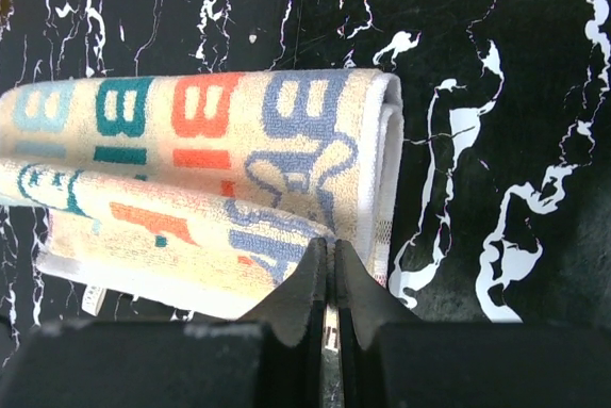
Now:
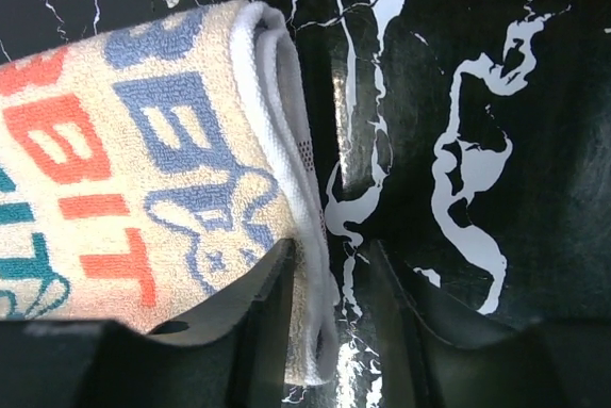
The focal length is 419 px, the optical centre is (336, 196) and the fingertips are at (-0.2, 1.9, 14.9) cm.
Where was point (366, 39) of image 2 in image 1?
[445, 158]
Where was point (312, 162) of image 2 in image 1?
[389, 238]
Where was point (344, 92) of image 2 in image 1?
[422, 191]
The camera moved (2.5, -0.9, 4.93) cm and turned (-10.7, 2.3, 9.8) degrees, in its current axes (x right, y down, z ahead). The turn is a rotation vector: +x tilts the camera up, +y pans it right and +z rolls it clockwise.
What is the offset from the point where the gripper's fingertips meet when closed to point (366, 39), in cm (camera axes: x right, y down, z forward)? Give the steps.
In image 1: (445, 158)
Lens distortion: small
With the camera's turn undone = (445, 158) rotated by (10.7, -2.3, -9.8) degrees = (416, 60)
Parallax in x = 416 - 366 = 50 px
Pixels from centre = 416 - 336 = 80 px
Depth = (focal length * move right - pixels from centre * move ahead) / parallax = (419 * 2.5 - 80 * 4.93) / 50 = (1047.5 - 394.4) / 50 = 653.1 / 50 = 13.1 cm
Right of the camera = (x - centre x) * depth / focal length = (366 - 336) * 13.1 / 419 = 0.9 cm
Down from the camera = (y - centre y) * depth / focal length = (39 - 196) * 13.1 / 419 = -4.9 cm
Offset = (right, down, depth) - fingertips = (0.9, -4.9, 13.1) - (-0.2, 1.9, 14.9) = (1.1, -6.8, -1.8) cm
If I closed now, would that point be between the fingertips? no
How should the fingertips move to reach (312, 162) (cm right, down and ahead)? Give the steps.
In image 1: (389, 238)
Lens distortion: small
With the camera's turn undone = (389, 238) rotated by (10.7, -2.3, -9.8) degrees = (372, 152)
Parallax in x = 372 - 312 = 60 px
Pixels from centre = 372 - 336 = 36 px
Depth = (focal length * move right - pixels from centre * move ahead) / parallax = (419 * 2.5 - 36 * 4.93) / 60 = (1047.5 - 177.48) / 60 = 870.02 / 60 = 14.5 cm
Right of the camera = (x - centre x) * depth / focal length = (312 - 336) * 14.5 / 419 = -0.8 cm
Down from the camera = (y - centre y) * depth / focal length = (162 - 196) * 14.5 / 419 = -1.2 cm
Offset = (right, down, depth) - fingertips = (-0.8, -1.2, 14.5) - (-0.2, 1.9, 14.9) = (-0.6, -3.1, -0.4) cm
If I closed now, would that point be between the fingertips? no
